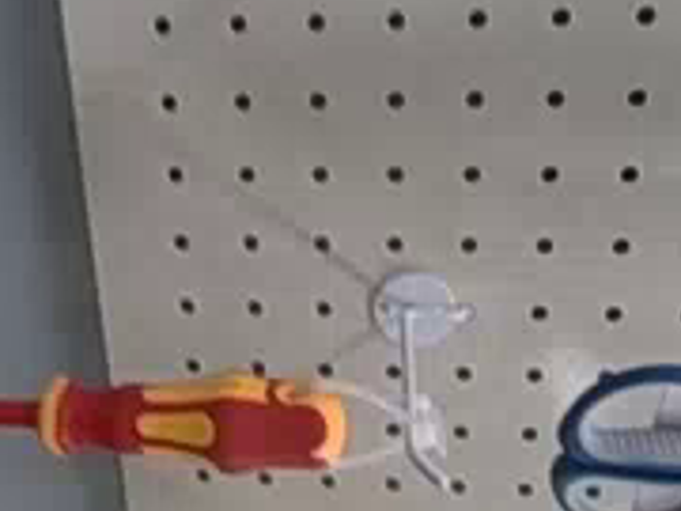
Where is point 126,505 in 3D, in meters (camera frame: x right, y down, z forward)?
(-0.102, 0.119, 0.390)

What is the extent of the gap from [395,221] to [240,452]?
0.113 metres

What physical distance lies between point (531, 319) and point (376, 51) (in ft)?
0.410

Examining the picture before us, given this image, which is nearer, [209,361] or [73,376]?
[209,361]

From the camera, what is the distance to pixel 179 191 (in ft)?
1.064

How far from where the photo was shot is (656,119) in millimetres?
302

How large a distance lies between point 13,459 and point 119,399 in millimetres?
194

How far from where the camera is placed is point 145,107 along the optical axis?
31.2 centimetres

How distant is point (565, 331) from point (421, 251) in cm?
6.7

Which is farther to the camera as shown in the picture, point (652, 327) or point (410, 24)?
point (652, 327)

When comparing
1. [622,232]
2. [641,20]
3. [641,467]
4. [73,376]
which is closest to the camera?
[641,467]

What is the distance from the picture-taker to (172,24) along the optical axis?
0.299 metres

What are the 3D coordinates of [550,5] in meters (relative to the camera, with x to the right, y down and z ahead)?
(0.073, -0.088, 0.288)

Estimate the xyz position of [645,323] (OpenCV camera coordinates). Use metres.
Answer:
(0.120, 0.027, 0.335)

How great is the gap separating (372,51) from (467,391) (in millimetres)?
148

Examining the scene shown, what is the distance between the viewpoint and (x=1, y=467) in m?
0.424

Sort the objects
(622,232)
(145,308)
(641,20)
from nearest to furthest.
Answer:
(641,20), (622,232), (145,308)

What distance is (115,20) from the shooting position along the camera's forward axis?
299 millimetres

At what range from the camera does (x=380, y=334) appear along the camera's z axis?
0.344 m

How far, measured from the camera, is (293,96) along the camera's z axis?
1.005 feet

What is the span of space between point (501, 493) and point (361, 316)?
0.106 m

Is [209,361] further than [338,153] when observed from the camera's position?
Yes

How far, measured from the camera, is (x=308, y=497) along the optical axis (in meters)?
0.380
